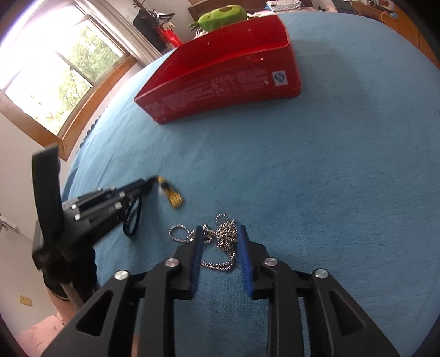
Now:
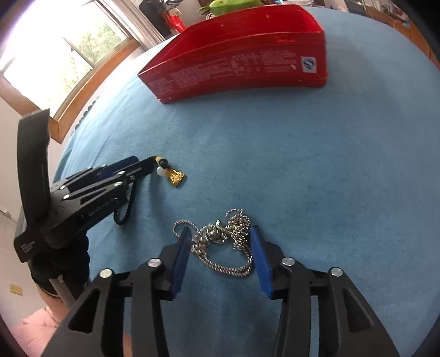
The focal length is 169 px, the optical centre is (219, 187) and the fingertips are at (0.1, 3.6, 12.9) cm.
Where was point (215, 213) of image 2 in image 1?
[203, 218]
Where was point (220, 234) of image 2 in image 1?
[207, 235]
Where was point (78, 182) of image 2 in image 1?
[88, 202]
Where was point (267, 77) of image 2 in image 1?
[245, 94]
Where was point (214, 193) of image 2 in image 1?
[201, 201]
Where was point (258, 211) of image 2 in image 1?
[235, 215]
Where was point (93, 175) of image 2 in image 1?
[103, 196]
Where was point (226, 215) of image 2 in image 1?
[216, 220]
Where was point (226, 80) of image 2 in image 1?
[210, 100]
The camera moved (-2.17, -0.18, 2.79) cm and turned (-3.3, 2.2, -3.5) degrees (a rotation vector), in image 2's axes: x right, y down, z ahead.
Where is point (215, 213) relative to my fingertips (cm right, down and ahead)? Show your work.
In image 1: (203, 218)
Lens distortion: small
Without the rotation = (203, 218) rotated by (3.3, -2.2, 3.5) degrees = (195, 207)
Parallax in x = 195 - 215 = -20 px
Pixels from centre = 195 - 219 = -24 px
Depth = (focal length * move right - pixels from centre * move ahead) / parallax = (169 * (-2.17) - (-24) * 2.79) / (-20) = (-366.73 - (-66.96)) / (-20) = -299.77 / (-20) = 15.0 cm
Right of the camera = (x - centre x) * depth / focal length = (215 - 219) * 15.0 / 169 = -0.4 cm
Down from the camera = (y - centre y) * depth / focal length = (213 - 187) * 15.0 / 169 = 2.3 cm
From the fingertips = (right, down, depth) - fingertips = (-0.4, 2.3, 15.0) - (0.1, 3.6, 12.9) = (-0.5, -1.3, 2.1) cm
Between the fingers? no
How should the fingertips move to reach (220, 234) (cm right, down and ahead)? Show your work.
In image 1: (207, 235)
Lens distortion: small
Without the rotation = (207, 235) rotated by (3.3, -2.2, 3.5) degrees = (198, 224)
Parallax in x = 198 - 220 = -22 px
Pixels from centre = 198 - 219 = -21 px
Depth = (focal length * move right - pixels from centre * move ahead) / parallax = (169 * (-2.17) - (-21) * 2.79) / (-22) = (-366.73 - (-58.59)) / (-22) = -308.14 / (-22) = 14.0 cm
Right of the camera = (x - centre x) * depth / focal length = (220 - 219) * 14.0 / 169 = 0.1 cm
Down from the camera = (y - centre y) * depth / focal length = (234 - 187) * 14.0 / 169 = 3.9 cm
From the fingertips = (right, down, depth) - fingertips = (0.1, 3.9, 14.0) - (0.1, 3.6, 12.9) = (0.0, 0.3, 1.1) cm
Between the fingers? maybe
